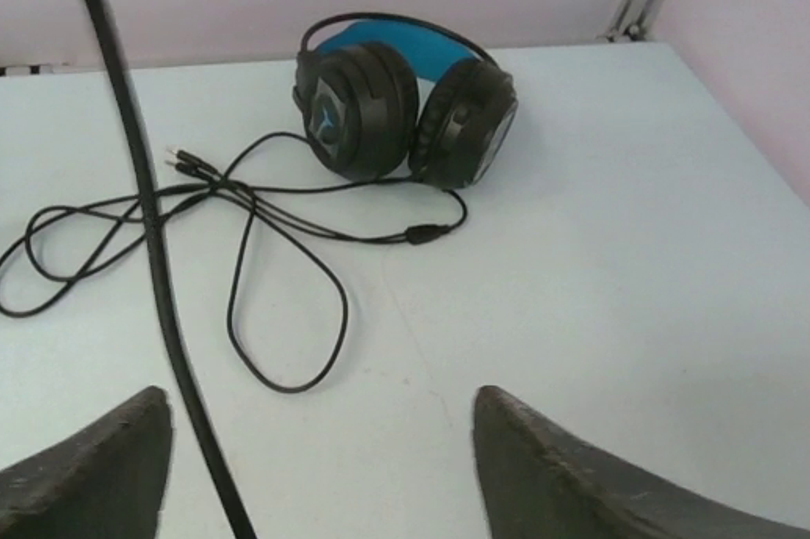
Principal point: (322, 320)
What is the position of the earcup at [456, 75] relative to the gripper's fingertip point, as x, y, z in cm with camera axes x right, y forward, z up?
[9.8, 34.0, 19.5]
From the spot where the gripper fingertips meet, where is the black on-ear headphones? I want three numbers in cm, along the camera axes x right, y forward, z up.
[2.5, 32.4, 18.1]
